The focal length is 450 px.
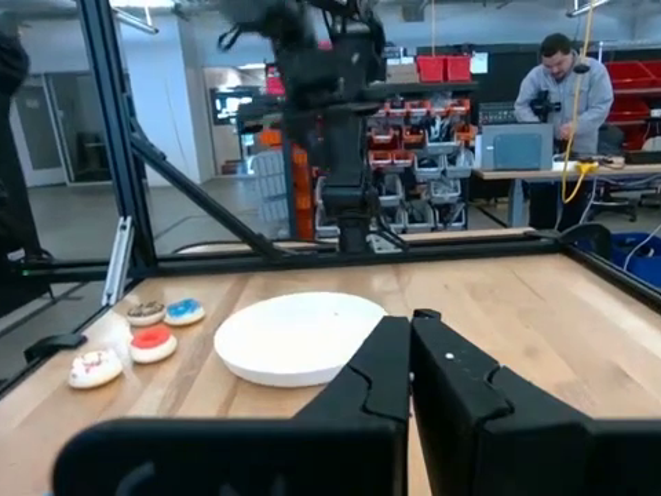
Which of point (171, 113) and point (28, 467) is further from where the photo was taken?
point (171, 113)

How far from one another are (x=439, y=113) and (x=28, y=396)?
2.352 m

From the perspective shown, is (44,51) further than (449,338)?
Yes

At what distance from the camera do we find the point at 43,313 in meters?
2.985

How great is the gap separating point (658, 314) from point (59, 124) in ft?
19.370

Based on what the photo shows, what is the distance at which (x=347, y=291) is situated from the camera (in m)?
0.674

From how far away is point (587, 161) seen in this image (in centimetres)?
232.4

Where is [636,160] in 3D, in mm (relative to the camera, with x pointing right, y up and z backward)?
(1760, 502, -2403)

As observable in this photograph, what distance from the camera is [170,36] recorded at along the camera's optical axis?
4.941 metres

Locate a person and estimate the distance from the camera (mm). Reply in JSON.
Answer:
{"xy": [558, 84], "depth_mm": 2422}

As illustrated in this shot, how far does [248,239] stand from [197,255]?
0.410 ft

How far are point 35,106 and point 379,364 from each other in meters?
6.110

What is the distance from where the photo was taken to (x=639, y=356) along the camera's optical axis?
0.440 meters

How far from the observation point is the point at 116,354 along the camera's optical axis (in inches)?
20.44

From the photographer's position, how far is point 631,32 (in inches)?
180.06

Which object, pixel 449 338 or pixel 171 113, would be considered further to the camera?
pixel 171 113

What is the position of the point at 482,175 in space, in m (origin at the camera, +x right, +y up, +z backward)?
(0.802, 0.379, -2.276)

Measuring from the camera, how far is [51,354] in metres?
0.557
